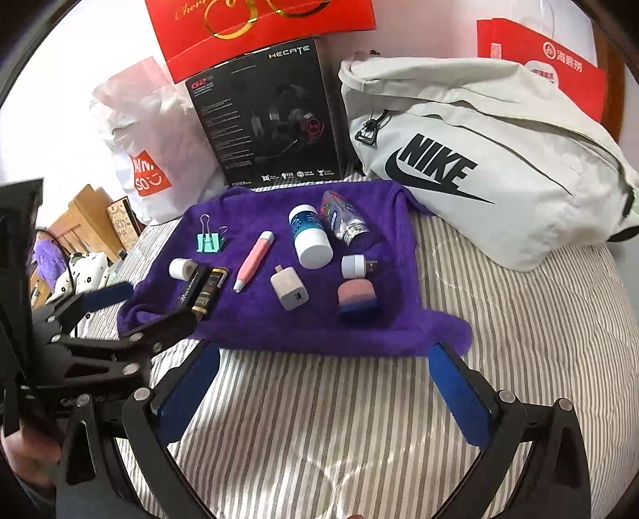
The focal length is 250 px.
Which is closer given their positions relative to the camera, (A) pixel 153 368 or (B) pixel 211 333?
(B) pixel 211 333

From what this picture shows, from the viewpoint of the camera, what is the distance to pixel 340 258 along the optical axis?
267 millimetres

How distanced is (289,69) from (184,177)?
241mm

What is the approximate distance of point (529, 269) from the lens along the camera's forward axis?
205mm

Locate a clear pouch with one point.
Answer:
(343,219)

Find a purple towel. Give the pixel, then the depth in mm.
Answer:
(319, 319), 226 mm

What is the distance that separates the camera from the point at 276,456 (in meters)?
0.157

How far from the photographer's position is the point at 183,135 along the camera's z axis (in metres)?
0.304

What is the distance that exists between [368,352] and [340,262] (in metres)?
0.108

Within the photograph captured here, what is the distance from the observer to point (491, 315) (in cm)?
19.5

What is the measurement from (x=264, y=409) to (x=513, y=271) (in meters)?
0.292

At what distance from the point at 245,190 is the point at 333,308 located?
24.0 centimetres

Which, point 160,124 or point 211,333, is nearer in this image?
point 211,333

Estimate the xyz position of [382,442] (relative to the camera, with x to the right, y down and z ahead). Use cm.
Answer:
(4.4, 13.2, 15.2)

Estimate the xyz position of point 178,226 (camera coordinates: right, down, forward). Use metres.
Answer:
(-0.228, -0.070, 0.331)

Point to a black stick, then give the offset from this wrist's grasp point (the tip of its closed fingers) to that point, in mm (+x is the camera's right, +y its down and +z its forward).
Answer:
(191,292), offset (-162, -12, 137)

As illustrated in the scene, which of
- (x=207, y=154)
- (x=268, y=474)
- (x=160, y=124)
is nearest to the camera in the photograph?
(x=268, y=474)

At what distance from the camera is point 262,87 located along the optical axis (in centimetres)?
26.0

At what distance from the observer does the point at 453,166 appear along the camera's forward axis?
0.677 ft

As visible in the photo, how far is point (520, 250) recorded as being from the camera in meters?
0.189
